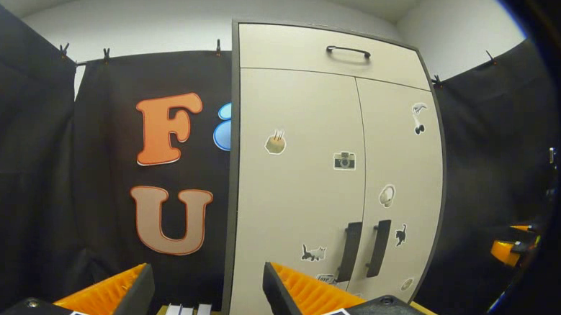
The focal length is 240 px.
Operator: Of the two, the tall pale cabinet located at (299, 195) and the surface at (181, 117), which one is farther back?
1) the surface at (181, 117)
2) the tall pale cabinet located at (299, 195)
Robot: 1)
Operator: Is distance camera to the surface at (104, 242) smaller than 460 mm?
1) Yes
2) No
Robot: 2)
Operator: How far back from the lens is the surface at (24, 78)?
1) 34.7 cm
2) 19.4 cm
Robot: 1)
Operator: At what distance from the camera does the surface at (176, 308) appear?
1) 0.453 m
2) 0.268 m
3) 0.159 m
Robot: 1)
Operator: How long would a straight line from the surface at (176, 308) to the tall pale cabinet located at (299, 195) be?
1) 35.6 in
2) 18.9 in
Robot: 2)
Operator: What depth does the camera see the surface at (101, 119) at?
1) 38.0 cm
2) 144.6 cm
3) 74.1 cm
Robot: 3)
